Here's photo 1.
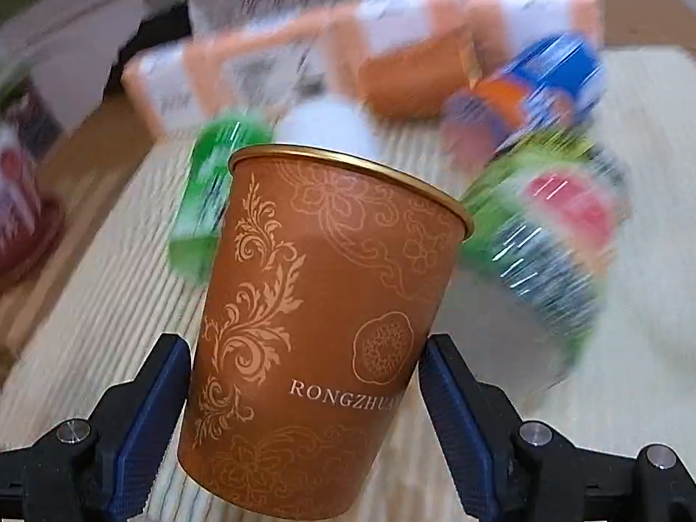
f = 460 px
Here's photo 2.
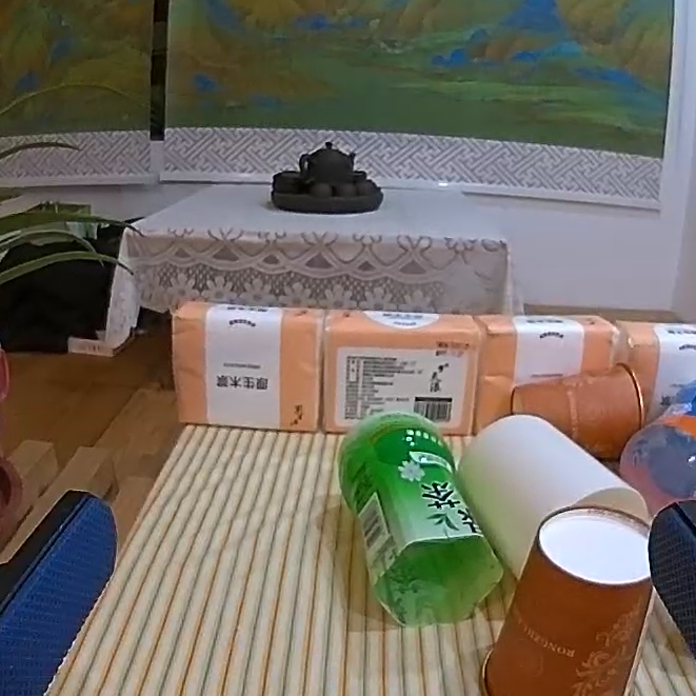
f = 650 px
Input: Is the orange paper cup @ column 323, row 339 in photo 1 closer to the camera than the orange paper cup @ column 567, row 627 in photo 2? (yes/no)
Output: yes
